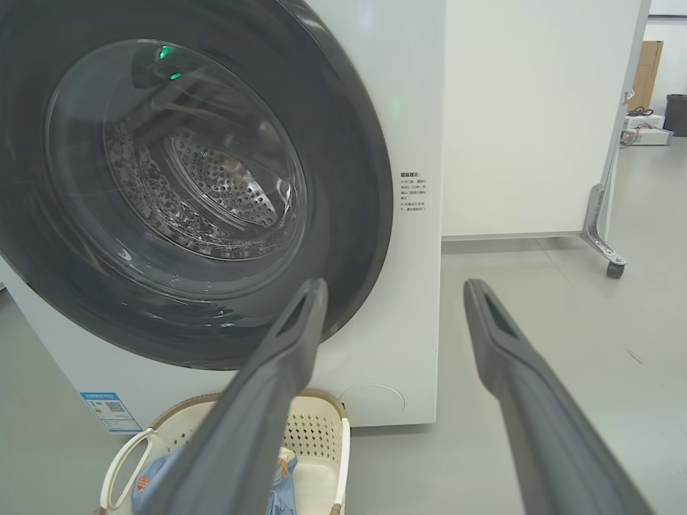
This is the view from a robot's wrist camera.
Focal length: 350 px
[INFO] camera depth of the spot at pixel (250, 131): 39.7 cm
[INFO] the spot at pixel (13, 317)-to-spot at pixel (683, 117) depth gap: 117.6 cm
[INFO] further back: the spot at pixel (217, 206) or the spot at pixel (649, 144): The spot at pixel (649, 144)
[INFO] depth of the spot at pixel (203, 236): 48.5 cm
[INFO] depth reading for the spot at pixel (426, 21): 32.0 cm
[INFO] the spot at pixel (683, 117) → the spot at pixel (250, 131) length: 321.7 cm
